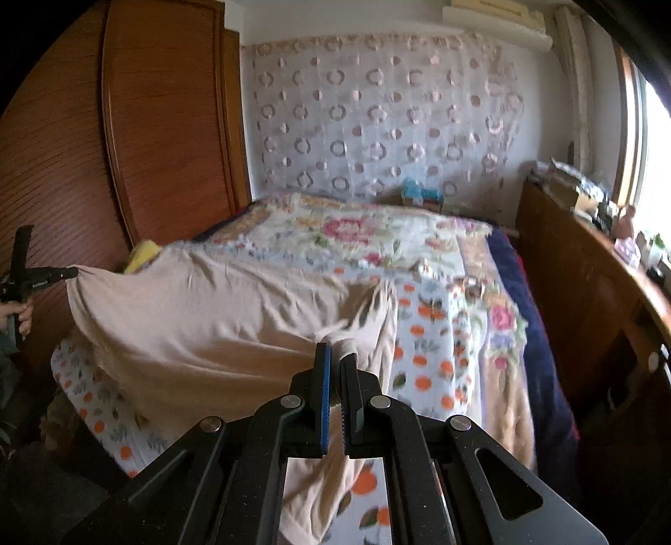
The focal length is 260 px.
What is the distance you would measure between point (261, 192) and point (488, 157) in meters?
2.050

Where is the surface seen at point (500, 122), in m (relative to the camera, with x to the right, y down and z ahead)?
(1.277, -1.278, 1.399)

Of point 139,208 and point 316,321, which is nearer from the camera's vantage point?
point 316,321

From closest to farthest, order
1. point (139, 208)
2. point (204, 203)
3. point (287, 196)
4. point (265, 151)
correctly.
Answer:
1. point (139, 208)
2. point (204, 203)
3. point (287, 196)
4. point (265, 151)

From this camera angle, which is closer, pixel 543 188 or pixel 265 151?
pixel 543 188

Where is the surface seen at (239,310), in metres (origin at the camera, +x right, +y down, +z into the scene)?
(-0.148, 0.032, 0.413)

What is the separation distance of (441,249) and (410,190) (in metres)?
0.978

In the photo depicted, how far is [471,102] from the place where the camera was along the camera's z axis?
1397mm

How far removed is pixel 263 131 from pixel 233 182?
1012 millimetres

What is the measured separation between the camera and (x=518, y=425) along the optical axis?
45.8cm

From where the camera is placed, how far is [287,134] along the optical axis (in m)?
1.986

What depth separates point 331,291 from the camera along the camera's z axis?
1.421 ft

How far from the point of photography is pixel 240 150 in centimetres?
204.7

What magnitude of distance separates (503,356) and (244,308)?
69.4cm

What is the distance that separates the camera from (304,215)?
140.2 centimetres

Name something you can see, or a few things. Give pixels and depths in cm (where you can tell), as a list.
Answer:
- bed [457, 293]
- brown louvred wardrobe [159, 138]: 81.6 cm
- wooden cabinet [586, 284]

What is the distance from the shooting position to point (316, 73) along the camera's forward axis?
1.591 meters

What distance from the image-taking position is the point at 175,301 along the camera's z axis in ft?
1.400
